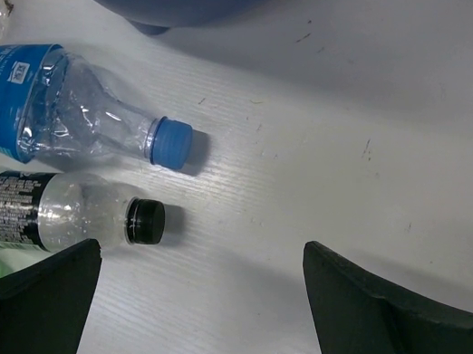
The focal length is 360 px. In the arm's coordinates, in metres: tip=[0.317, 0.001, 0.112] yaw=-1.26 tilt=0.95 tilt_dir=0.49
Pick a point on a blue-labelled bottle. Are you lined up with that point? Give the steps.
Blue-labelled bottle: pixel (31, 101)
Where the gripper would land if lowered vertically: (241, 239)
Offset right in the image ≈ -0.132 m
Offset up in the image ≈ 0.091 m
Image right, in the arm's axes = (cos(yaw), sin(yaw)) = (cos(-1.26), sin(-1.26)) = (0.306, -0.952)
Image up, in the arm's axes = (-sin(yaw), cos(yaw)) = (0.952, 0.306)
Move = offset right × image right + offset up × image up = -0.132 × (0.306, -0.952) + 0.091 × (0.952, 0.306) = (0.046, 0.154) m
Target = tip + move = (0.317, 0.001) + (0.046, 0.154) = (0.363, 0.155) m
Distance to move = √(0.046² + 0.154²) = 0.161 m
Lined up (within 0.02 m)? 0.161 ≥ 0.02, so no
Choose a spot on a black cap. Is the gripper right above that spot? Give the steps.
Black cap: pixel (146, 215)
Where the gripper would land if lowered vertically: (241, 239)
Offset right in the image ≈ -0.056 m
Offset up in the image ≈ 0.016 m
Image right, in the arm's axes = (cos(yaw), sin(yaw)) = (cos(-1.26), sin(-1.26)) = (0.306, -0.952)
Image up, in the arm's axes = (-sin(yaw), cos(yaw)) = (0.952, 0.306)
Move = offset right × image right + offset up × image up = -0.056 × (0.306, -0.952) + 0.016 × (0.952, 0.306) = (-0.002, 0.058) m
Target = tip + move = (0.317, 0.001) + (-0.002, 0.058) = (0.315, 0.059) m
Distance to move = √((-0.002)² + 0.058²) = 0.058 m
Lined up (within 0.02 m)? 0.058 ≥ 0.02, so no
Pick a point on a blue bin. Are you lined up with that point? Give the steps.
Blue bin: pixel (156, 10)
Where the gripper would land if lowered vertically: (241, 239)
Offset right in the image ≈ -0.042 m
Offset up in the image ≈ 0.140 m
Image right, in the arm's axes = (cos(yaw), sin(yaw)) = (cos(-1.26), sin(-1.26)) = (0.306, -0.952)
Image up, in the arm's axes = (-sin(yaw), cos(yaw)) = (0.952, 0.306)
Move = offset right × image right + offset up × image up = -0.042 × (0.306, -0.952) + 0.140 × (0.952, 0.306) = (0.120, 0.083) m
Target = tip + move = (0.317, 0.001) + (0.120, 0.083) = (0.437, 0.084) m
Distance to move = √(0.120² + 0.083²) = 0.146 m
Lined up (within 0.02 m)? 0.146 ≥ 0.02, so no
